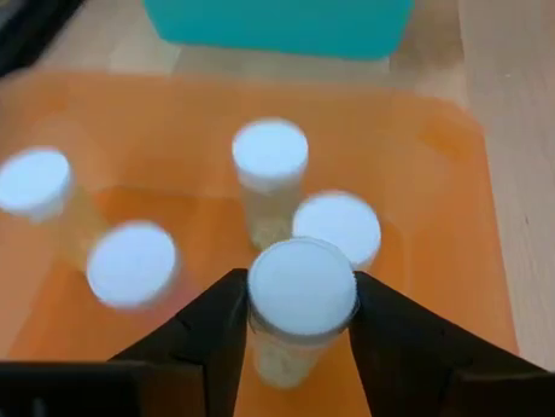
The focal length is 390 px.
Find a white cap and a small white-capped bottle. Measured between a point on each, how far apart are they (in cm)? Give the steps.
White cap: at (334, 218), depth ~ 11.8 cm
Small white-capped bottle: at (269, 150), depth ~ 13.4 cm
Offset in the image plane ~ 3.0 cm
Depth offset = 13.4 - 11.8 = 1.6 cm
Distance = sqrt(offset in the image plane**2 + depth offset**2) = sqrt(3.0**2 + 1.6**2) = 3.4 cm
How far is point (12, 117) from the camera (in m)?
0.153
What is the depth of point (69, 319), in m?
0.167
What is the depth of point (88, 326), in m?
0.165
